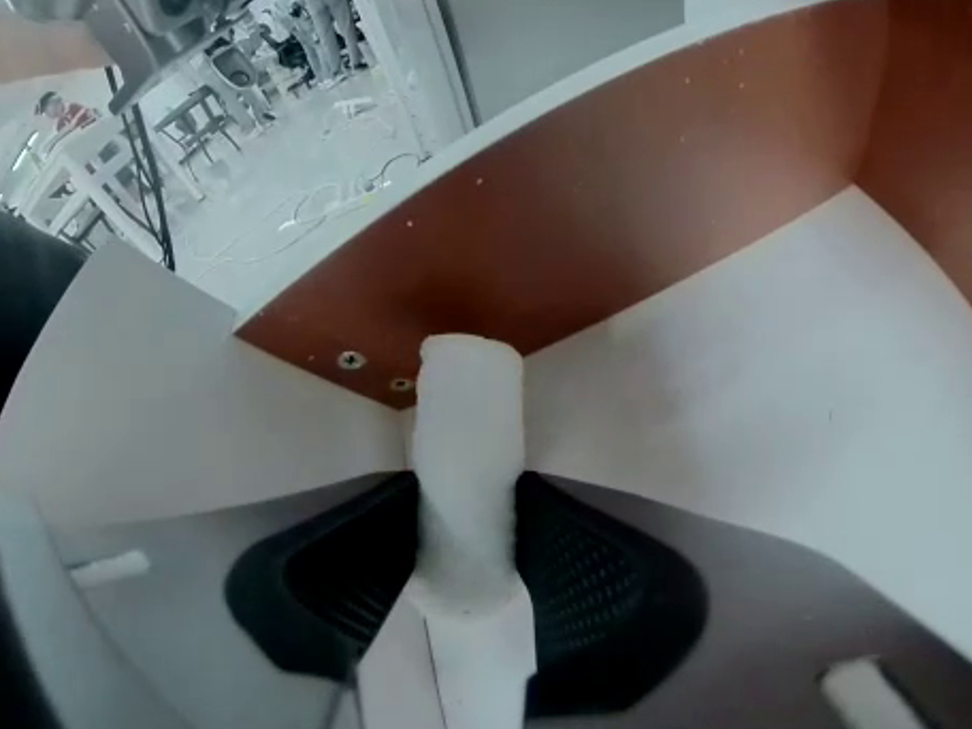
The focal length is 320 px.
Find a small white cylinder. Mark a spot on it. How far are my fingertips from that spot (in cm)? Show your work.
Where the fingertips would meet: pixel (449, 474), depth ≈ 10.7 cm
Small white cylinder: pixel (467, 416), depth ≈ 9.9 cm
Ahead = object depth - fingertip depth = 9.9 - 10.7 = -0.8 cm
Right of the fingertips ≈ 0.7 cm
Down from the fingertips ≈ -2.3 cm
Straight-line distance = √(ahead² + right² + down²) = √((-0.8)² + 0.7² + (-2.3)²) = 2.5 cm
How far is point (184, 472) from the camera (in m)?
0.069
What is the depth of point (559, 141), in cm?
7.6
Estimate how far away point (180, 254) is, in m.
1.159
